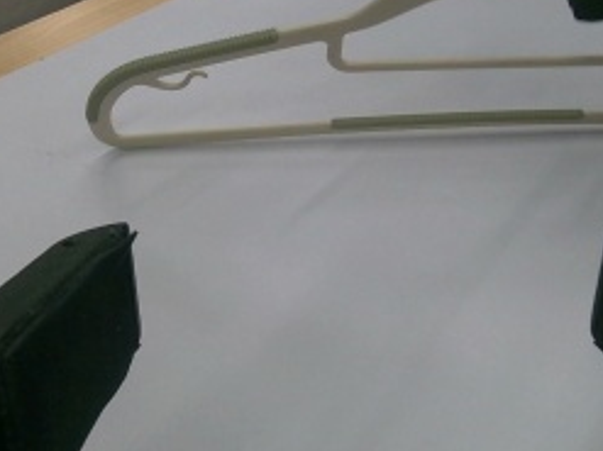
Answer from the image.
1. Compared with the spot at x=274, y=415, is the spot at x=428, y=67 closer to the camera? Write 1 for yes and 0 for no.
0
2. Estimate the camera's range to the spot at x=301, y=101.
340 mm
3. From this vantage point, how far off is the spot at x=494, y=435?
202 mm
4. Length of the straight line joining the spot at x=274, y=415 and the spot at x=428, y=67?
255 mm
5. Compare the spot at x=137, y=145 with the spot at x=513, y=422: which one is closer to the camera?
The spot at x=513, y=422
6. From the camera's point of view, is the spot at x=289, y=252 more than 100 mm away? Write 1 for yes and 0 for no.
1
7. Could you work out the distance between the spot at x=289, y=252 and the spot at x=137, y=145?
120 mm
8. Work out how far the spot at x=513, y=422 is from the spot at x=301, y=101.
223 mm
